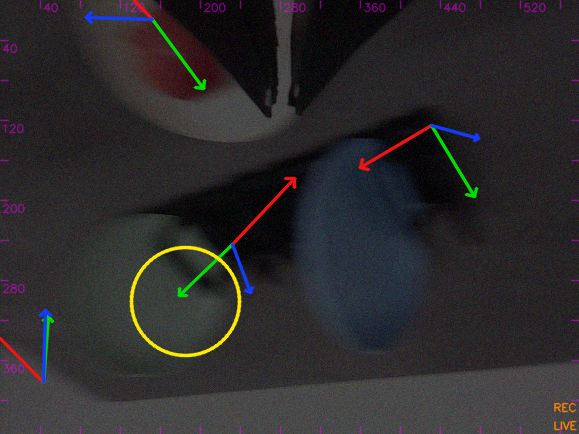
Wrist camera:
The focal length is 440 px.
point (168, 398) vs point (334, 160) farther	point (168, 398)
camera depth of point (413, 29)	386 mm
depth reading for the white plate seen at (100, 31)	404 mm
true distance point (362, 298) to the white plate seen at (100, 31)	349 mm
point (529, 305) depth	621 mm
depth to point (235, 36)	83 mm
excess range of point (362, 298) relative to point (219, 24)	359 mm
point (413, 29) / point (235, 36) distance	349 mm
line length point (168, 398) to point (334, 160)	851 mm
